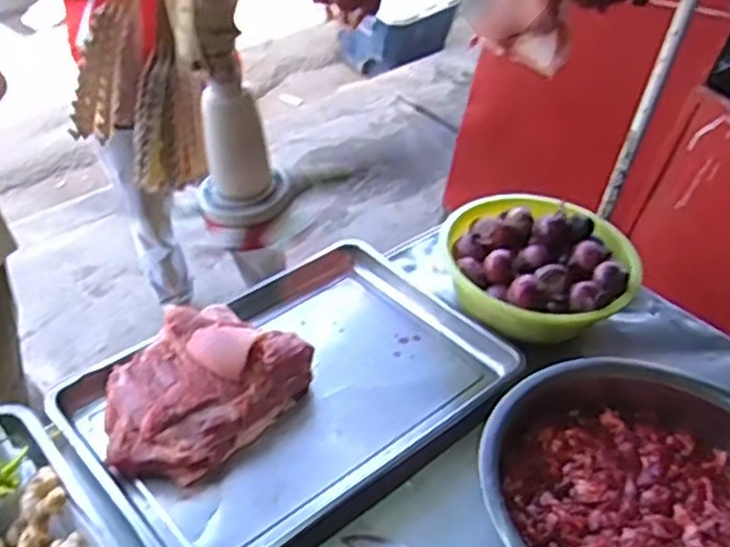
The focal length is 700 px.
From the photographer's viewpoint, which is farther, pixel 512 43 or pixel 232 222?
pixel 512 43

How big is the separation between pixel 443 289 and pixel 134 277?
1.454 meters

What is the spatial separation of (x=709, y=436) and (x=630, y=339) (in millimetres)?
292

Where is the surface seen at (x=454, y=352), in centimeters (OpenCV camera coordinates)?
(13.3, 12.6, 109.0)

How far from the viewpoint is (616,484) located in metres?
0.843

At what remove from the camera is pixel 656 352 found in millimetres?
1191

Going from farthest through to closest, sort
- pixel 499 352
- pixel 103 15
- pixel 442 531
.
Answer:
pixel 103 15, pixel 499 352, pixel 442 531

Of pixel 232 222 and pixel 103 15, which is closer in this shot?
pixel 232 222

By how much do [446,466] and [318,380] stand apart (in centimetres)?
23.5

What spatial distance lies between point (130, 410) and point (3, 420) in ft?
0.521

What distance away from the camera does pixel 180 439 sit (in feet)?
2.788

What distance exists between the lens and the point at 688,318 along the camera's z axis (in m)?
1.200

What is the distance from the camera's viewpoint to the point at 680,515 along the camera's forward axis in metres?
0.820

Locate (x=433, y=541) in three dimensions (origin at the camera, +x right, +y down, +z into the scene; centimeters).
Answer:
(8.2, 33.2, 84.2)

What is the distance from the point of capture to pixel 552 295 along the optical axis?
3.401ft

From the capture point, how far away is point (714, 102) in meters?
1.623

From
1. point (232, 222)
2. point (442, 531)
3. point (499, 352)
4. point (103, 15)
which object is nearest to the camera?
point (232, 222)

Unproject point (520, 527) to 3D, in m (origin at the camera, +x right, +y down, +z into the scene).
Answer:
(0.176, 0.293, 0.793)

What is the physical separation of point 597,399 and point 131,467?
63.6 centimetres

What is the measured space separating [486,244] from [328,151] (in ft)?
5.952

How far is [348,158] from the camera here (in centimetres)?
293.5

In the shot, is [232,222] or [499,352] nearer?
[232,222]

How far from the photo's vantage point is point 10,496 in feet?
2.396
